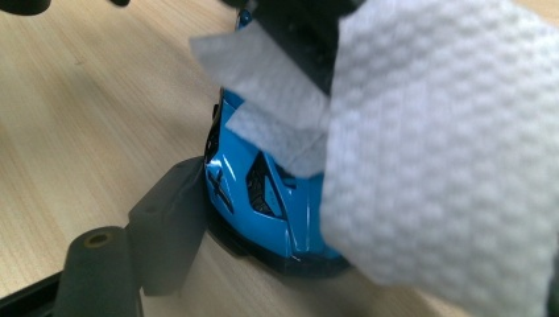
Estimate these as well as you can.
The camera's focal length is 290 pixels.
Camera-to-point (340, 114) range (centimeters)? Point (340, 114) lies at roughly 6.2 centimeters from the camera.
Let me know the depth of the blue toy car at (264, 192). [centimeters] The range from the camera to the blue toy car at (264, 192) is 7.7 centimeters.
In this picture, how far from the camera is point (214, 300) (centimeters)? The camera sees point (214, 300) at a depth of 9.0 centimeters.
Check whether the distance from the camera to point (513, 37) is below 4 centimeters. no
